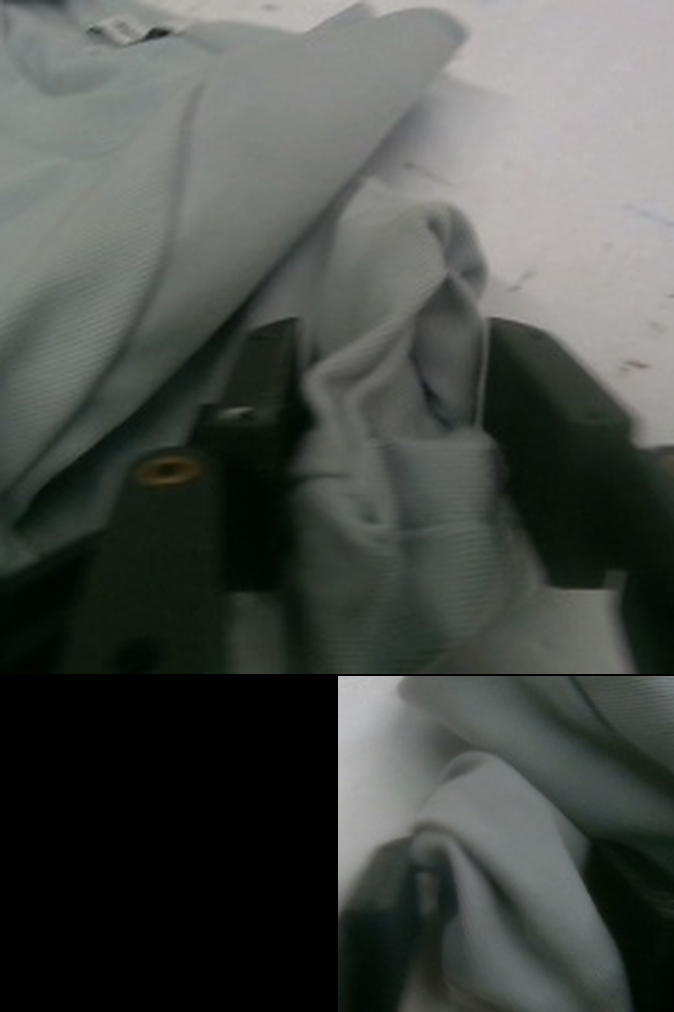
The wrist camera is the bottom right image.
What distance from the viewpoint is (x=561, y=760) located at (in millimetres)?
93

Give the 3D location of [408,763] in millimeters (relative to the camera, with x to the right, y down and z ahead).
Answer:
(-31, -25, 131)

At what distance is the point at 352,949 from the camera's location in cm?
6.6

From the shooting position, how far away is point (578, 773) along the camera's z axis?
9.3 cm

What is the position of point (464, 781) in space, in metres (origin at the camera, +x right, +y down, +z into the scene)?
(-0.009, -0.014, 0.094)

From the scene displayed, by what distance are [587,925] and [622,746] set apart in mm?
37

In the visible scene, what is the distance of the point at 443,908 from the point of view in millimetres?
91

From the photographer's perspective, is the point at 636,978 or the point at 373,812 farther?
the point at 373,812

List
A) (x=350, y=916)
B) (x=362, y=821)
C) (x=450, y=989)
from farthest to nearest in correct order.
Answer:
(x=362, y=821), (x=450, y=989), (x=350, y=916)

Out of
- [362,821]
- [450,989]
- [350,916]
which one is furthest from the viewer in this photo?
[362,821]

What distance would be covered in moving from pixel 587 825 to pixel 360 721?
8.4 centimetres

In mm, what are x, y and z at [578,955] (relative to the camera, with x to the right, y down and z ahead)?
(13, 21, 79)

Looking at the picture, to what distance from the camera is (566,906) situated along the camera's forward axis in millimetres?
81

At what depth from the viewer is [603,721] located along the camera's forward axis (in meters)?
0.09

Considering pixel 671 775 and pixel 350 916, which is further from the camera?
pixel 671 775

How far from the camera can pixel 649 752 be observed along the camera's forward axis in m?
0.09

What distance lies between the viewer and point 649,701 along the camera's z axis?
80mm

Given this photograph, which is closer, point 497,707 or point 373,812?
point 497,707

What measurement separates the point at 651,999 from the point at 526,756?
0.06 m

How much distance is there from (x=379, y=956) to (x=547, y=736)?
0.190ft

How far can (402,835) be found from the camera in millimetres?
117

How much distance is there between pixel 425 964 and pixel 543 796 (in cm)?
4.5

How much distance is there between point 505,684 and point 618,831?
0.136 ft
